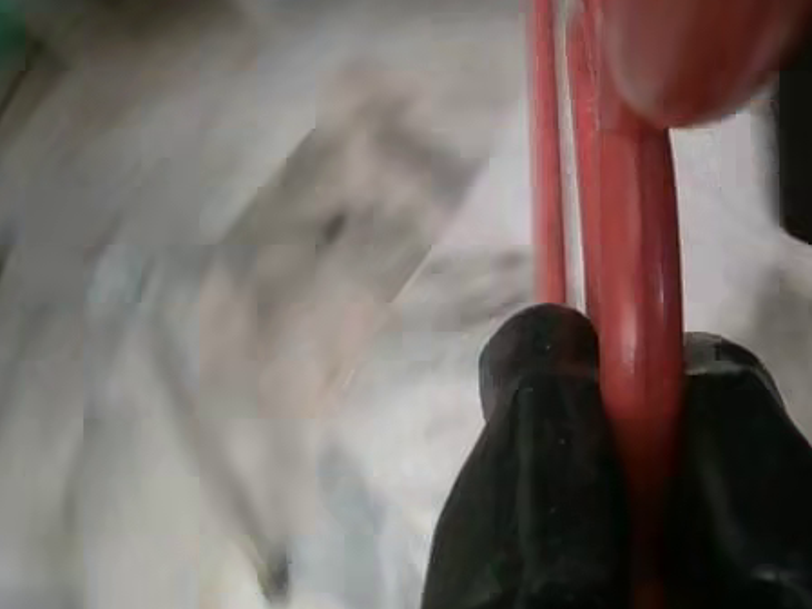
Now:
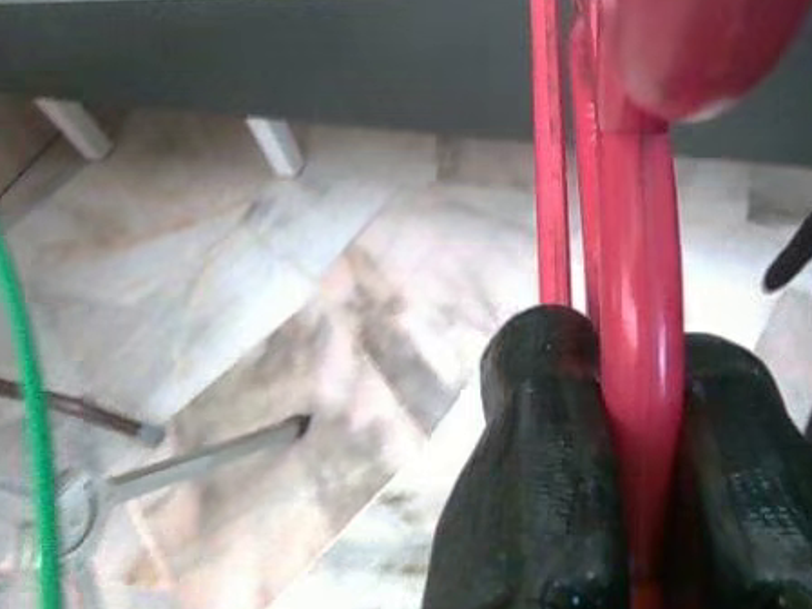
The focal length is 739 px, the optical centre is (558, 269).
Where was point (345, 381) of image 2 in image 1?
[368, 179]
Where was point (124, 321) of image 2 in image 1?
[149, 179]
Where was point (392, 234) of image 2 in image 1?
[387, 41]
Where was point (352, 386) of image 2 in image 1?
[376, 182]
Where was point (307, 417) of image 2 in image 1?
[339, 219]
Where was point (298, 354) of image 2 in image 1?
[319, 167]
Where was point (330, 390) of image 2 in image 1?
[356, 191]
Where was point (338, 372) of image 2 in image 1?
[360, 173]
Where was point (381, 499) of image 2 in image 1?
[424, 271]
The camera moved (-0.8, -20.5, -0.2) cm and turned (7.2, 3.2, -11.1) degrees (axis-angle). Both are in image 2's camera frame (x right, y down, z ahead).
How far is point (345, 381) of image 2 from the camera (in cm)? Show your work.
In image 1: (368, 179)
Lens distortion: small
Corrected for the turn = (368, 179) rotated by (-7.2, -3.2, 11.1) degrees = (338, 232)
Disparity in y = 232 - 381 = -149 px
Pixels from centre = 232 - 269 = -37 px
Depth = (focal length * move down - pixels from centre * move ahead) / disparity = (739 * (-20.5) - (-37) * (-0.2)) / (-149) = (-15149.5 - 7.4) / (-149) = -15156.9 / (-149) = 101.7 cm
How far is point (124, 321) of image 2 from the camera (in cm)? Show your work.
In image 1: (149, 179)
Lens distortion: small
Corrected for the turn = (149, 179) rotated by (-7.2, -3.2, 11.1) degrees = (117, 188)
Disparity in y = 188 - 321 = -133 px
Pixels from centre = 188 - 269 = -81 px
Depth = (focal length * move down - pixels from centre * move ahead) / disparity = (739 * (-20.5) - (-81) * (-0.2)) / (-133) = (-15149.5 - 16.2) / (-133) = -15165.7 / (-133) = 114.0 cm
